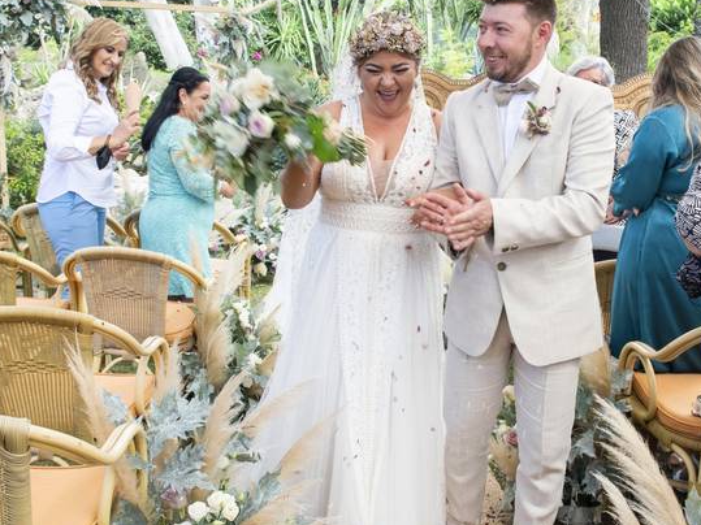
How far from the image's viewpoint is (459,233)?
9.85ft

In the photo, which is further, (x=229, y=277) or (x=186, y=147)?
(x=229, y=277)

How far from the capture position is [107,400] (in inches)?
119

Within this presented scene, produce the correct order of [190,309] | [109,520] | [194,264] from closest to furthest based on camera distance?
[109,520], [194,264], [190,309]

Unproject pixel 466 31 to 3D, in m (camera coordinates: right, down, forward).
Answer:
(4.94, -9.86, 39.20)

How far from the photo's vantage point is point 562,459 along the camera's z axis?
3295 mm

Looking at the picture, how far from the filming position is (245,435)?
305cm

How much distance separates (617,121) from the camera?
236 inches

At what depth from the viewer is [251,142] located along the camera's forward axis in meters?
2.87

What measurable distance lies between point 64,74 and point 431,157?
3099 mm

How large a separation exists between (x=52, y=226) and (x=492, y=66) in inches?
137

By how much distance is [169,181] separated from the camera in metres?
5.50

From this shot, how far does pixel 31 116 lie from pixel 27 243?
18.2ft

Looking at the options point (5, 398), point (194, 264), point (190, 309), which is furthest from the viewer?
point (190, 309)

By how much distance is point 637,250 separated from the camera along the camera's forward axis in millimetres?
4158

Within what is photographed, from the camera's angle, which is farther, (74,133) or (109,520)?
(74,133)

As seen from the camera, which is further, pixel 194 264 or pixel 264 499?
pixel 194 264

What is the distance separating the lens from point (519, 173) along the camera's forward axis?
3.19 meters

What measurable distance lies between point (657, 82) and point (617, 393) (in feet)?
4.90

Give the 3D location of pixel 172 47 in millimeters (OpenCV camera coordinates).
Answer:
(-3522, -4295, 18919)

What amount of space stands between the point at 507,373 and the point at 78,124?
133 inches

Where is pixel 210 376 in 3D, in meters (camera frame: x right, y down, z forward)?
(-0.56, 0.46, 3.83)

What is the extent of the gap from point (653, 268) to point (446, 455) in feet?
4.51
